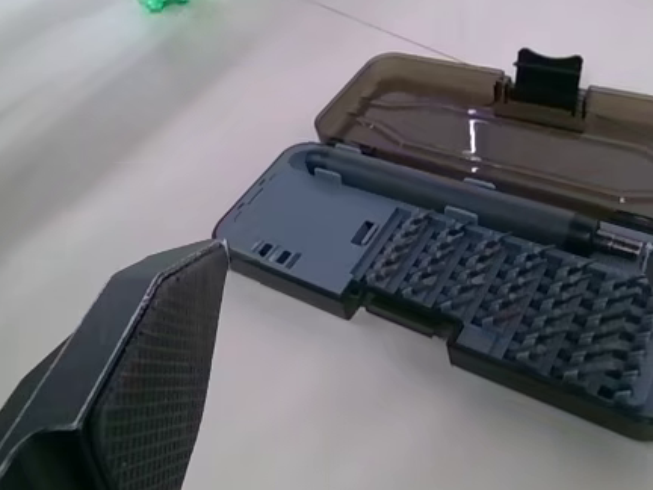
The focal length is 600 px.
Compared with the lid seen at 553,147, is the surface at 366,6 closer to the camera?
No.
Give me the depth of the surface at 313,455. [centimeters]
21.6
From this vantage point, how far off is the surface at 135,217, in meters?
0.332
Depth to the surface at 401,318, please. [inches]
9.4
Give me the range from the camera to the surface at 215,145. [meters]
0.361
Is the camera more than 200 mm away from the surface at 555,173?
Yes.
